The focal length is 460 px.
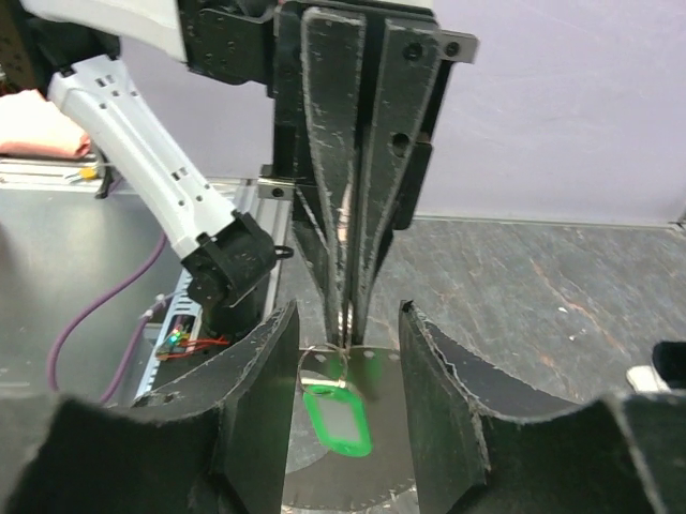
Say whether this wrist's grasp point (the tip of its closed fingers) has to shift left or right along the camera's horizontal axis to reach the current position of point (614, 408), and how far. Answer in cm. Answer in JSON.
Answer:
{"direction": "right", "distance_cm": 1.8}

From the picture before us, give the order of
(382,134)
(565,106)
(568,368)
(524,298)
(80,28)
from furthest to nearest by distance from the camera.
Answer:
(565,106)
(524,298)
(568,368)
(80,28)
(382,134)

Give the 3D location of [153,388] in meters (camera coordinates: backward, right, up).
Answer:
(-0.495, -0.201, -0.140)

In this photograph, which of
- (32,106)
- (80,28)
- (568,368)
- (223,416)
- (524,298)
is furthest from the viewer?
(32,106)

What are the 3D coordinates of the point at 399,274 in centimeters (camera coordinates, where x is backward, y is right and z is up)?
(-64.5, 7.9, -2.5)

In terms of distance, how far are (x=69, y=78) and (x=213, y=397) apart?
0.434 m

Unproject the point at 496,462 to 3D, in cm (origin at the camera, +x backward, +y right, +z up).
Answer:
(-5.0, 1.7, -2.3)

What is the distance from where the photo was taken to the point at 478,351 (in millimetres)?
555

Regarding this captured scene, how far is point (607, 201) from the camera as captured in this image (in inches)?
31.99

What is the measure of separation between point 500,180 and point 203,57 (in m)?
0.612

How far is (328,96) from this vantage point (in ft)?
0.555

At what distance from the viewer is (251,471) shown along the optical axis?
0.078 m

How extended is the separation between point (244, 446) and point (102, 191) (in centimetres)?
76.6

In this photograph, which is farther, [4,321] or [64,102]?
[4,321]

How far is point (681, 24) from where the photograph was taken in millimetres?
611

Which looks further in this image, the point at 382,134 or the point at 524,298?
the point at 524,298

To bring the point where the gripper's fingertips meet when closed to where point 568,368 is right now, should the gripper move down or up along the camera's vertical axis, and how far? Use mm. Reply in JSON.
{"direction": "down", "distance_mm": 116}

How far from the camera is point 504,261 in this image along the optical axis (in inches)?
26.63

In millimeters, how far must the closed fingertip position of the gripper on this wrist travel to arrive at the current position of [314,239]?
70

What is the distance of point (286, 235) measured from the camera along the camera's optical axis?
2.300ft

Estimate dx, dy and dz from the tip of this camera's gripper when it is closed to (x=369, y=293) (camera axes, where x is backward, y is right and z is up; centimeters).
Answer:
(-2.5, 0.8, 0.3)

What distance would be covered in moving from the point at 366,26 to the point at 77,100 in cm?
34.9

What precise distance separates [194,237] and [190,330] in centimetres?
16.1

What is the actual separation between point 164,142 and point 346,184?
1.092 ft

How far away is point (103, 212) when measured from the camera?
0.708m

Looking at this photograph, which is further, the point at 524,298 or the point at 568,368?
the point at 524,298

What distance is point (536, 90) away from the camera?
0.679m
